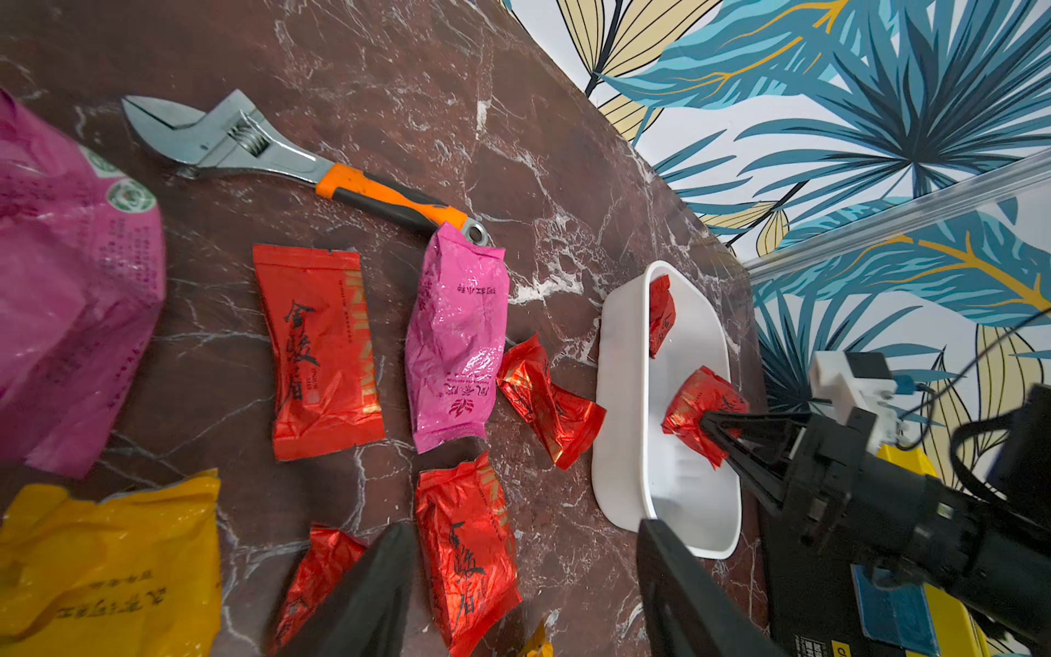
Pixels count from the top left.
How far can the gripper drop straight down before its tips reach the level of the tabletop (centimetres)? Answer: 15.0 cm
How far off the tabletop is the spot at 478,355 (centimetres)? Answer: 4.4 cm
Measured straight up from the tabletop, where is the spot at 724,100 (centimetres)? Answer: 10.9 cm
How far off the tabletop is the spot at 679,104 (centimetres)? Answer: 6.4 cm
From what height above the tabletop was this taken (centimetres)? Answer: 23.2 cm
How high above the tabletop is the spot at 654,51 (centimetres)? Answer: 7.8 cm
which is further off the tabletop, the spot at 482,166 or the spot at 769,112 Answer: the spot at 769,112
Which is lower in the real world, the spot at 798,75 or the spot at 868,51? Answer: the spot at 798,75
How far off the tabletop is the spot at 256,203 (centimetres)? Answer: 0.0 cm
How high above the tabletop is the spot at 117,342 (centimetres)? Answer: 2.9 cm
